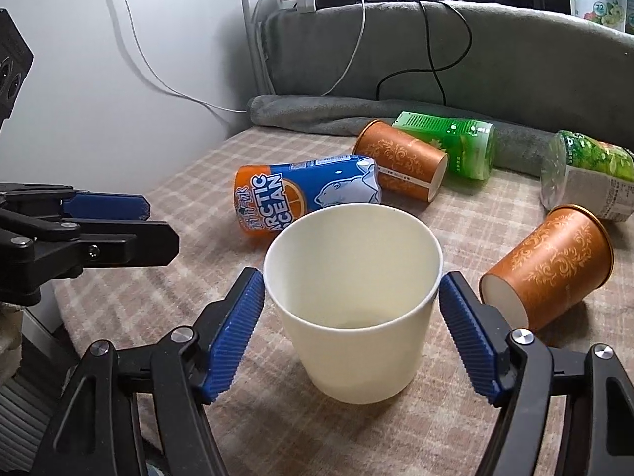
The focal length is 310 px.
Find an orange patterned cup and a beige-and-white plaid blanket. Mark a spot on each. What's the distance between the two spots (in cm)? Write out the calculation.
Orange patterned cup: pixel (411, 167), depth: about 27.7 cm
Beige-and-white plaid blanket: pixel (331, 447), depth: about 12.4 cm
Gap across the image: about 17.5 cm
Depth gap = 27.7 - 12.4 = 15.3 cm
Straight-line distance = sqrt(gap across the image^2 + depth gap^2) = sqrt(17.5^2 + 15.3^2) = 23.2 cm
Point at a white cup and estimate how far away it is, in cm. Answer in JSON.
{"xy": [351, 275], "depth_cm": 16.1}
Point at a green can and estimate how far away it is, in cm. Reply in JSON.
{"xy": [466, 140], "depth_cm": 29.7}
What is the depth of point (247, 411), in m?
0.14
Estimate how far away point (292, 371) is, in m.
0.17
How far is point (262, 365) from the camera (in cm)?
17.0
